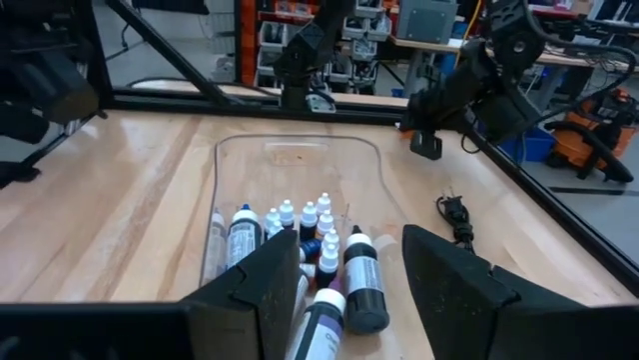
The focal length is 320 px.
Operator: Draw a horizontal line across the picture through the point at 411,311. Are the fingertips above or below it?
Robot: Above.
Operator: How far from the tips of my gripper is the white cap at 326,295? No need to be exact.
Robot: 7 inches.
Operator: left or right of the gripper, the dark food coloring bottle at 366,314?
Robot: Right.
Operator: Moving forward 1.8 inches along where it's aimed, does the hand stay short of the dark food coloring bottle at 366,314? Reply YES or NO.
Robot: YES.
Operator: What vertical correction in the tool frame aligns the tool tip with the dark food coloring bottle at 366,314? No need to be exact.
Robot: 5 inches down.
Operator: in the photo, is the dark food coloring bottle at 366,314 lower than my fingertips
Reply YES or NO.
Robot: YES.
